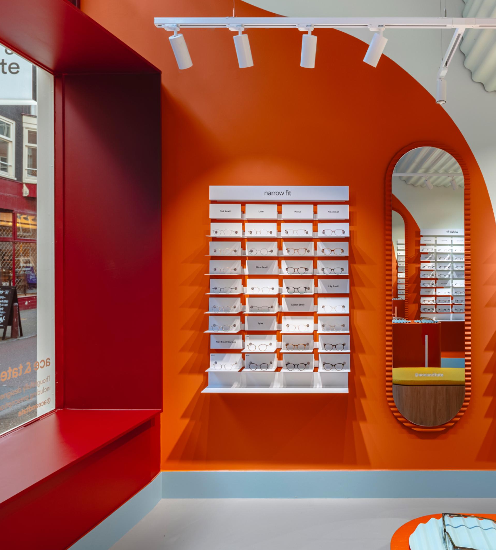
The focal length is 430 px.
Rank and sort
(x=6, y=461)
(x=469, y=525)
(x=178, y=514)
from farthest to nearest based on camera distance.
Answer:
(x=178, y=514), (x=6, y=461), (x=469, y=525)

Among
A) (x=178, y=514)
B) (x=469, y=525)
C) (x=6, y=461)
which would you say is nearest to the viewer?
(x=469, y=525)

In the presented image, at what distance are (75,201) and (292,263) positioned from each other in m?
1.61

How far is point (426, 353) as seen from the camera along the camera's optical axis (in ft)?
10.2

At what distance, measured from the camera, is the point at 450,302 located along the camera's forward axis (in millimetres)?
3100

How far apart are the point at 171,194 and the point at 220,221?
42 centimetres

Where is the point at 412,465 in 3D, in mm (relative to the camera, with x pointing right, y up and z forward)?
(1239, -1428, 3124)

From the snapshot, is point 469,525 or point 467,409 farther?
point 467,409

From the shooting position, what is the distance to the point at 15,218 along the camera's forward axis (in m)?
2.86

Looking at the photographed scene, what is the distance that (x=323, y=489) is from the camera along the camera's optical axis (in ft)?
10.3

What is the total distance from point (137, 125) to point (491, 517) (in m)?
3.15

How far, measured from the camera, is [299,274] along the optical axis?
10.3ft

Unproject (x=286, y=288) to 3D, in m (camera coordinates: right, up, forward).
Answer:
(0.29, -0.10, 3.16)

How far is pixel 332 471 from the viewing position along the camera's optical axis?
314 cm

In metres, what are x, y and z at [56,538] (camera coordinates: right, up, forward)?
(-0.98, -1.36, 2.29)

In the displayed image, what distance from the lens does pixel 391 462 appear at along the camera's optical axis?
124 inches

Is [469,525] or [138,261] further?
[138,261]

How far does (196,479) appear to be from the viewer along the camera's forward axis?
3218 mm

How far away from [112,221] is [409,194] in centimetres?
216

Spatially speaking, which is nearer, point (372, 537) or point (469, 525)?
point (469, 525)

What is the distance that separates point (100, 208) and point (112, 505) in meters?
1.96

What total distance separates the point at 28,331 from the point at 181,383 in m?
1.09

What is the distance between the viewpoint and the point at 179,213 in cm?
330
